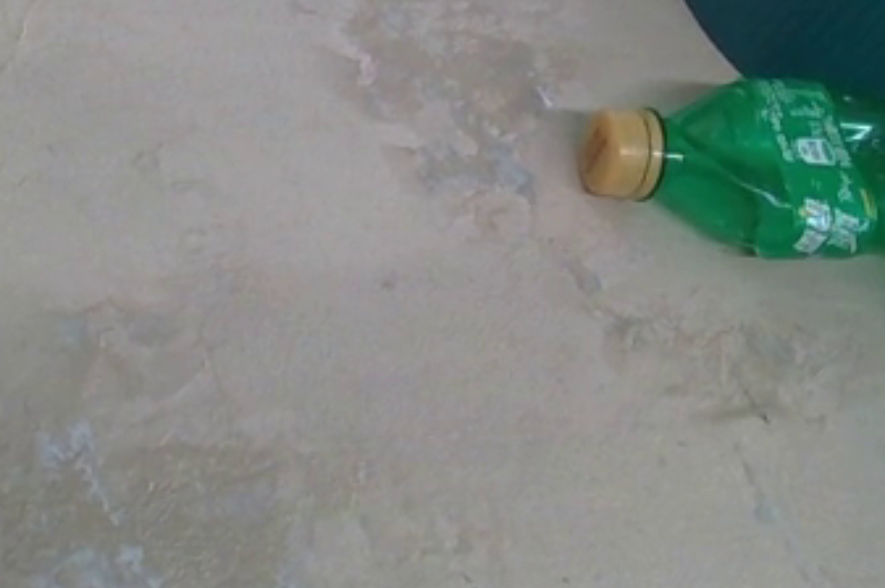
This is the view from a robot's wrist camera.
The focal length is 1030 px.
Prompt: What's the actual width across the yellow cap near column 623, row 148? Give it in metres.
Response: About 0.028 metres across.

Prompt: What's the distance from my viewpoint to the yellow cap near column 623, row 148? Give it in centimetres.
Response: Close to 34.3 centimetres.

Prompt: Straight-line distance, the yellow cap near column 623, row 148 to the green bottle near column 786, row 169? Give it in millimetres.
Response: It comes to 57 millimetres.

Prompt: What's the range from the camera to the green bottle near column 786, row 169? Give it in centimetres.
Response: It's 34.7 centimetres away.

